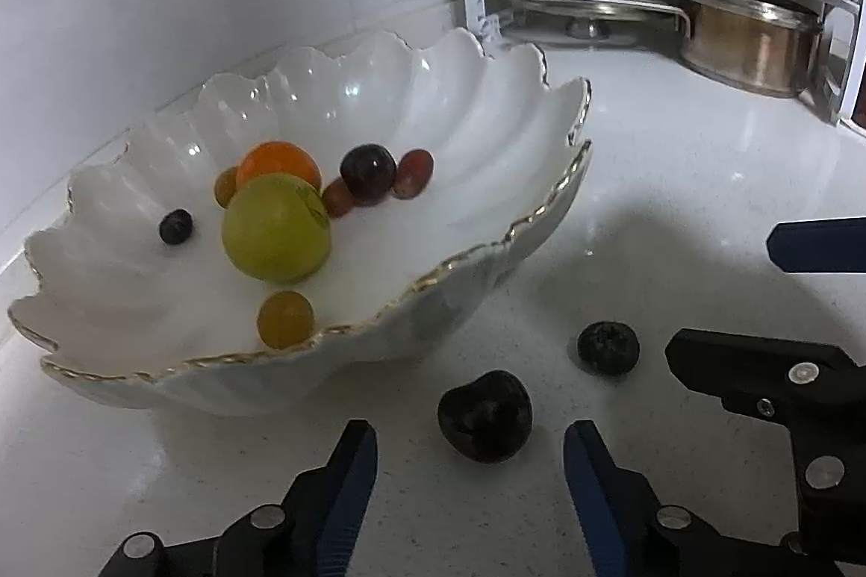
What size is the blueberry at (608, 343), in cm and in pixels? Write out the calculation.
True span ≈ 2.0 cm
Edge pixels: (606, 376), (610, 321)
Span in the image = √((610 - 606)² + (376 - 321)²) = 55 px
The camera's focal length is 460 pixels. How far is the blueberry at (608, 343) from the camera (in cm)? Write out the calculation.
Distance = focal length × true span / span in the image = 460 × 2.0 / 55 = 16.7 cm
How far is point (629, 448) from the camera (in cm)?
14.3
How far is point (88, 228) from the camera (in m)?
0.19
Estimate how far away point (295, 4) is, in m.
0.32
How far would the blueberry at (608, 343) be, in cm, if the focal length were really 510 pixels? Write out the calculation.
Distance = focal length × true span / span in the image = 510 × 2.0 / 55 = 18.5 cm
